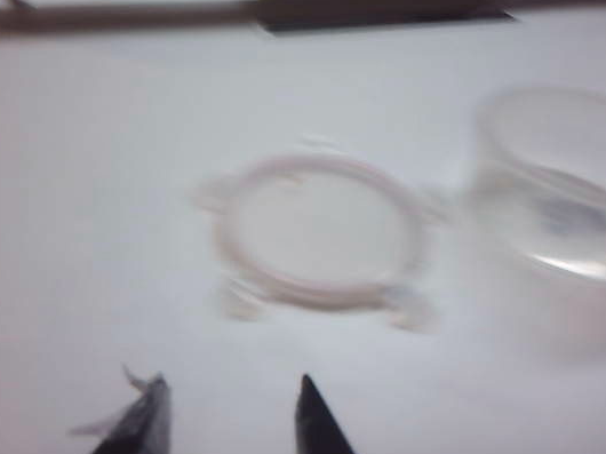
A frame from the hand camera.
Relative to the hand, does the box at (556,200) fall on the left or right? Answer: right
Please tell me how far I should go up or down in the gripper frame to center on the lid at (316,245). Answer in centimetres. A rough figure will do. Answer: down 14
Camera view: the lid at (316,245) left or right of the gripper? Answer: right
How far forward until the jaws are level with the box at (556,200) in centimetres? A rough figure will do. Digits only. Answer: 31
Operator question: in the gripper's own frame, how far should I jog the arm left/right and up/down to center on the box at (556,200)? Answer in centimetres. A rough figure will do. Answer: right 23 and down 14
